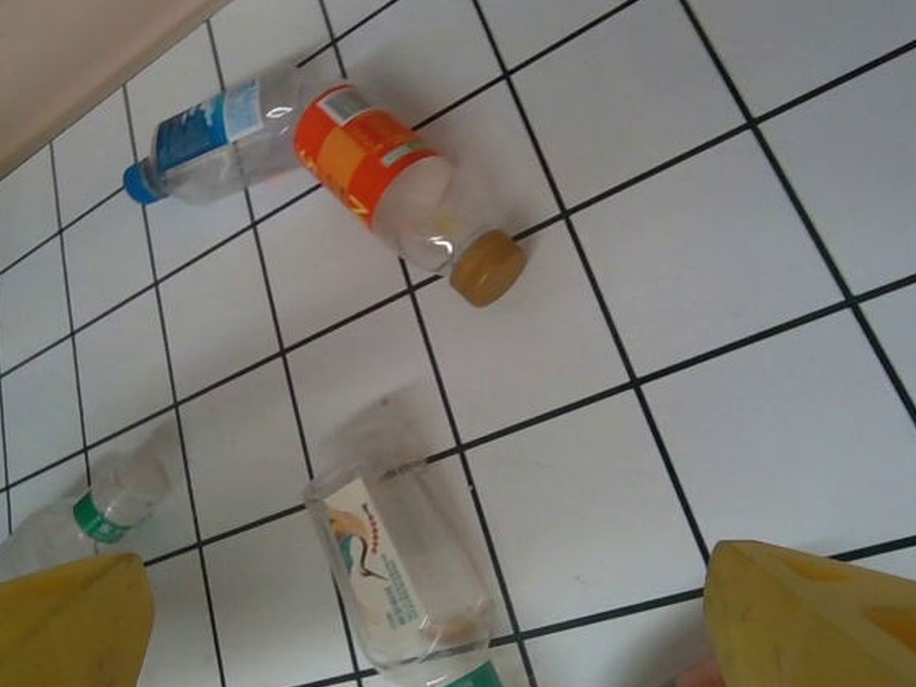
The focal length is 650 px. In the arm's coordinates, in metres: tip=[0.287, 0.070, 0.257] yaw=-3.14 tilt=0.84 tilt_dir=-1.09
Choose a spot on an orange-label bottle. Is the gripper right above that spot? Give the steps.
Orange-label bottle: pixel (379, 167)
Spot straight below the gripper: (659, 532)
Gap right in the image ≈ -0.111 m
Gap up in the image ≈ 0.189 m
Image right, in the arm's axes = (cos(yaw), sin(yaw)) = (cos(-3.14), sin(-3.14)) = (-1.000, -0.002)
Image up, in the arm's axes = (-sin(yaw), cos(yaw)) = (0.002, -1.000)
Move = gap right * image right + gap up * image up = -0.111 * (-1.000, -0.002) + 0.189 * (0.002, -1.000) = (0.111, -0.189) m
Target = tip + move = (0.287, 0.070) + (0.111, -0.189) = (0.398, -0.119) m
Distance to move = sqrt(0.111^2 + (-0.189)^2) = 0.219 m
Lined up (within 0.02 m)? 0.219 >= 0.02, so no
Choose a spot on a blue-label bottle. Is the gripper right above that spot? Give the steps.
Blue-label bottle: pixel (214, 134)
Spot straight below the gripper: (659, 532)
Gap right in the image ≈ -0.233 m
Gap up in the image ≈ 0.247 m
Image right, in the arm's axes = (cos(yaw), sin(yaw)) = (cos(-3.14), sin(-3.14)) = (-1.000, -0.002)
Image up, in the arm's axes = (-sin(yaw), cos(yaw)) = (0.002, -1.000)
Move = gap right * image right + gap up * image up = -0.233 * (-1.000, -0.002) + 0.247 * (0.002, -1.000) = (0.233, -0.247) m
Target = tip + move = (0.287, 0.070) + (0.233, -0.247) = (0.520, -0.177) m
Distance to move = sqrt(0.233^2 + (-0.247)^2) = 0.340 m
Lined up (within 0.02 m)? 0.340 >= 0.02, so no
